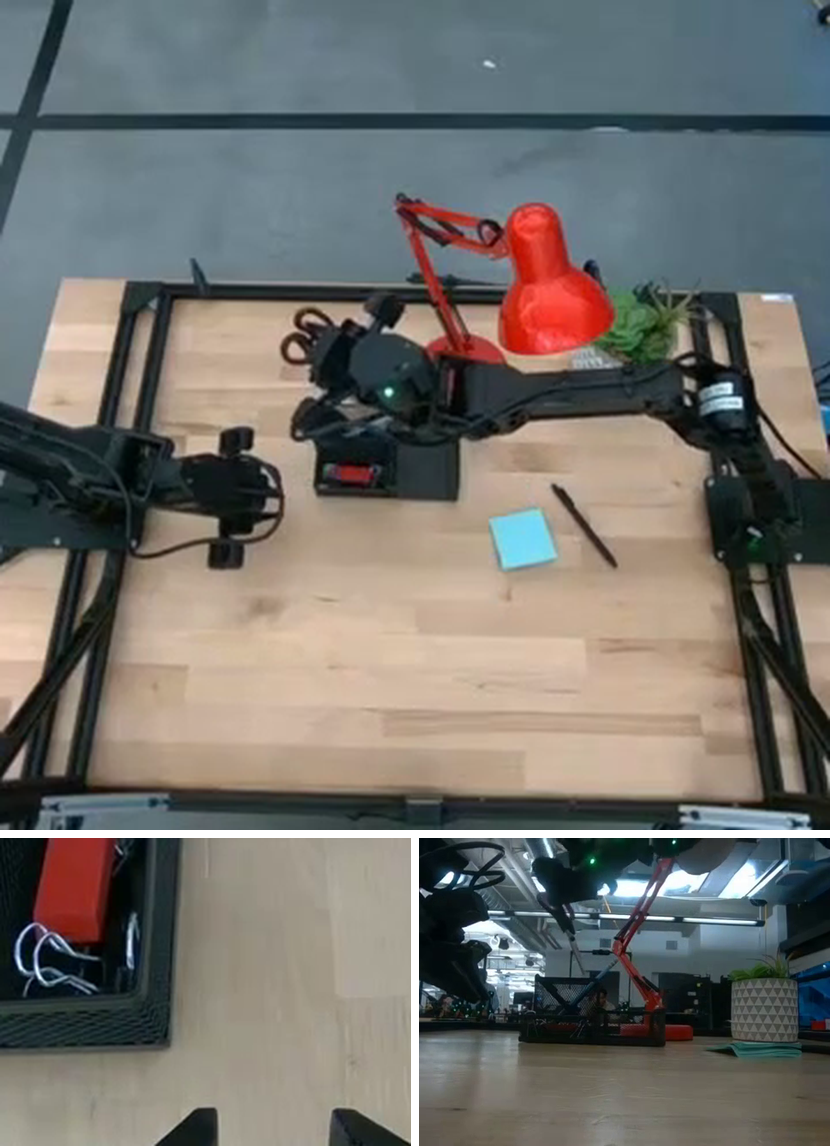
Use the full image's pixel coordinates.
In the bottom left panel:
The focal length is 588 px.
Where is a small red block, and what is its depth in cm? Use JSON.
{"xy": [78, 868], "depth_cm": 17.4}
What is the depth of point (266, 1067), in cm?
17.2
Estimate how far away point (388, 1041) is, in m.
0.169
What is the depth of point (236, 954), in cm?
18.8
